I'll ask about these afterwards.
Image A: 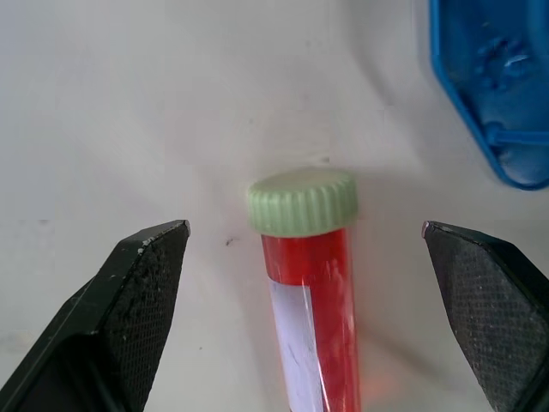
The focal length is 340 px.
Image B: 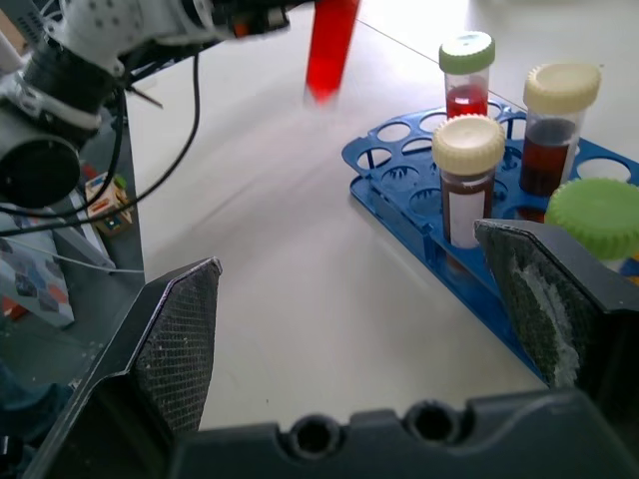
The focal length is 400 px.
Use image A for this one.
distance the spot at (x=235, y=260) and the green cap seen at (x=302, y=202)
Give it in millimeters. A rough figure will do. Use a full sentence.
The 3D distance between the spot at (x=235, y=260) and the green cap seen at (x=302, y=202) comes to 40 millimetres.
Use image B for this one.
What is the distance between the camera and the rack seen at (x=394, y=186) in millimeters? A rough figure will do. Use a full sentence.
Along the camera's viewing axis, the rack seen at (x=394, y=186) is 294 millimetres out.
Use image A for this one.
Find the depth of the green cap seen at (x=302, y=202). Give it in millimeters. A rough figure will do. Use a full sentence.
The green cap seen at (x=302, y=202) has a depth from the camera of 98 millimetres.
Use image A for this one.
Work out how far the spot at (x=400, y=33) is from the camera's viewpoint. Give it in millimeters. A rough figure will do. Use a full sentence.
The spot at (x=400, y=33) appears at a camera distance of 105 millimetres.
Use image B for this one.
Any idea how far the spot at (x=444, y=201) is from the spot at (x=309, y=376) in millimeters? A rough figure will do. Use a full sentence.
The vector from the spot at (x=444, y=201) to the spot at (x=309, y=376) has a length of 140 millimetres.
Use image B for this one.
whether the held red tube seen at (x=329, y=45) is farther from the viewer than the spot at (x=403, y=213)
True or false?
false
